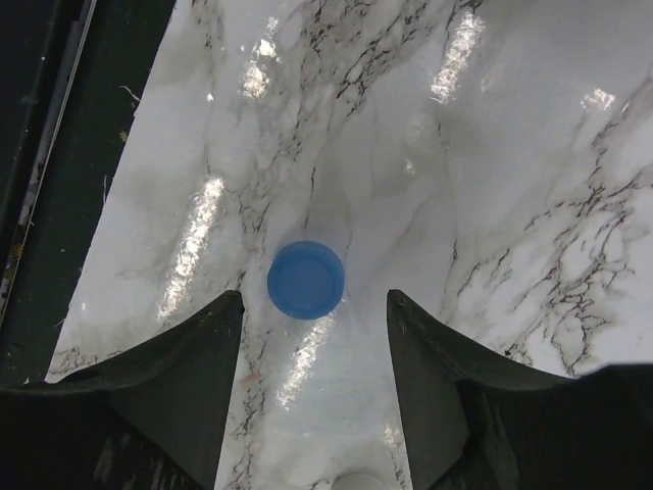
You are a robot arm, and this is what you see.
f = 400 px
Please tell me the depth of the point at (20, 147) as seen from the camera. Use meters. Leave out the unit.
0.168
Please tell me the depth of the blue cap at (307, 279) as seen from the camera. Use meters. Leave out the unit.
0.165
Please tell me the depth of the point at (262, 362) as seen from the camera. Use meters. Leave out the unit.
0.190
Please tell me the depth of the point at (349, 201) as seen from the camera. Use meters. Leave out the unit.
0.167
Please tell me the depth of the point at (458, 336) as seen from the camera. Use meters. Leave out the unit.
0.097
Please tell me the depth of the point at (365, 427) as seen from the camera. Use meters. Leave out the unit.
0.198
